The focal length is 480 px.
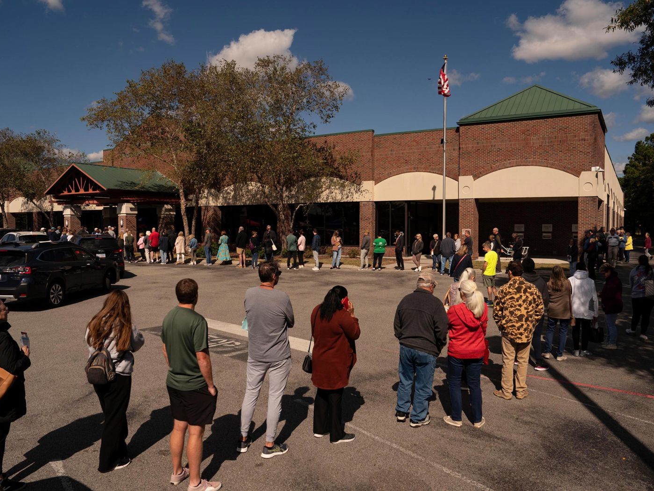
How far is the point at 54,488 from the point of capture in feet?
13.8

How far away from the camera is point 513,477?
4343 mm

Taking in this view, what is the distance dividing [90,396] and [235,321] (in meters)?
4.73

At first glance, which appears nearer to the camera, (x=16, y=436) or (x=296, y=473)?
(x=296, y=473)

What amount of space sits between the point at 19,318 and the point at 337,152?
21247 mm

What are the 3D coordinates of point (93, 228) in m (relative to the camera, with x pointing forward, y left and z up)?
(43.05, 20.70, 1.54)

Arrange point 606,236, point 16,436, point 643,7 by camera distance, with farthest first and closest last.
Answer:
point 606,236 → point 643,7 → point 16,436

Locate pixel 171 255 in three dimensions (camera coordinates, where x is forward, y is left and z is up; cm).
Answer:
(2640, 851, -56)

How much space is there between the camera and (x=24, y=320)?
37.5ft

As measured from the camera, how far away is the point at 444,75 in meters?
24.3

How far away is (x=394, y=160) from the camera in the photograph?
28.5 metres

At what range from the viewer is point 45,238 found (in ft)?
79.2

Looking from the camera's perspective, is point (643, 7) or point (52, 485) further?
point (643, 7)

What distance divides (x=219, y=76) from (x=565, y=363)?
81.6ft

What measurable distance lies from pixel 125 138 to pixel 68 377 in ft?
81.0

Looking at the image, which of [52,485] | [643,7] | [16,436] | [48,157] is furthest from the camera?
[48,157]

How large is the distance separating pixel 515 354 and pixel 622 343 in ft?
14.0

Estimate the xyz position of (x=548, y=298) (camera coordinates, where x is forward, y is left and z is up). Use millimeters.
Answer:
(7789, -3639, -866)

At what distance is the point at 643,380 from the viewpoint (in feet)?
23.3

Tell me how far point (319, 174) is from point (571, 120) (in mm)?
14060

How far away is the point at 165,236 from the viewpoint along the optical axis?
25.6 m

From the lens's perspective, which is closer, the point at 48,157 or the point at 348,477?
the point at 348,477

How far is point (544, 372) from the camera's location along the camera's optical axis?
24.7 feet
